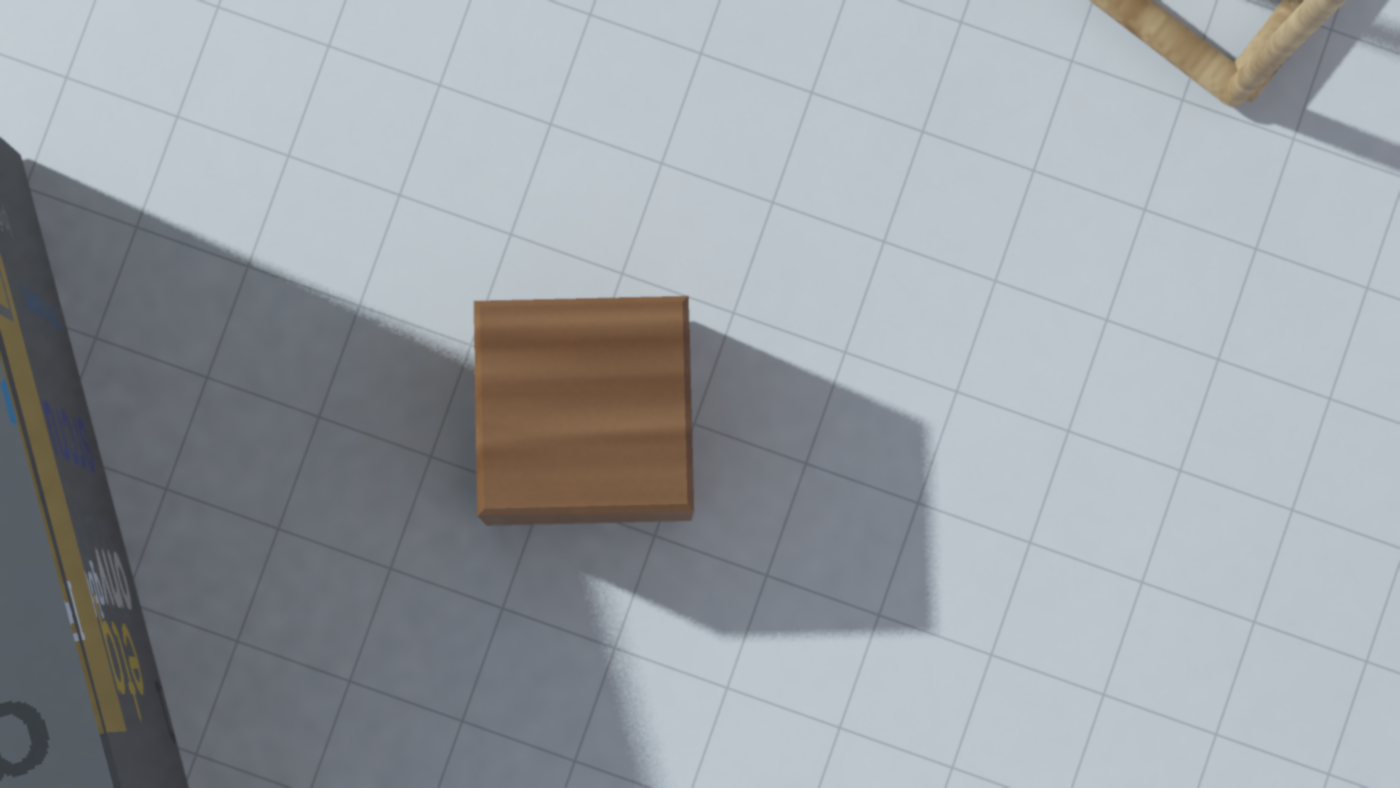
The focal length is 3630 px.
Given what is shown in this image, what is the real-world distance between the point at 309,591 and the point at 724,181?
8.1 centimetres

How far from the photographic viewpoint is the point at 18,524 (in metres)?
0.440

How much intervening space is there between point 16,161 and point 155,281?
2.5 cm

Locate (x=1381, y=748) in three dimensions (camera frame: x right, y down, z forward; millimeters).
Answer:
(95, 49, 504)

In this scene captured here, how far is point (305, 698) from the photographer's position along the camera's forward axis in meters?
0.502

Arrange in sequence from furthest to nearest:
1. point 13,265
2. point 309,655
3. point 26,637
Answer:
1. point 309,655
2. point 13,265
3. point 26,637

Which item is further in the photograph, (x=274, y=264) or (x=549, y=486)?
(x=274, y=264)

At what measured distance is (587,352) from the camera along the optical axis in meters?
0.478

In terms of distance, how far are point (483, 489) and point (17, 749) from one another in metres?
0.073

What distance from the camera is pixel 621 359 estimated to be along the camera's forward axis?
478 millimetres

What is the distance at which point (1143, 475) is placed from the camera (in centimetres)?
50.7

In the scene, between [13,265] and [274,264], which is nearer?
[13,265]

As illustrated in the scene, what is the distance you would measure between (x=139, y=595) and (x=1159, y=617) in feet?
0.465

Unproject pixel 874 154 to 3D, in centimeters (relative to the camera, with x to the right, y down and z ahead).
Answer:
(2.5, -3.4, 51.0)

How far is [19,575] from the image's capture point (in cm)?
43.9

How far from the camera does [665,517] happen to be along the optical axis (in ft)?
1.618

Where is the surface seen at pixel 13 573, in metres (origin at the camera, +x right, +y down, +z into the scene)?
(-0.083, 0.022, 0.439)

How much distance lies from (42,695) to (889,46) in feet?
0.507

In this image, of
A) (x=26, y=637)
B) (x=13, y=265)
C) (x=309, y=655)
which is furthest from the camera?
(x=309, y=655)

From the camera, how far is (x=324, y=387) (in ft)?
1.660

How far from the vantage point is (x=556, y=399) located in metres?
0.478

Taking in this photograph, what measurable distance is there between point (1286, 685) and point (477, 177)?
0.133 meters
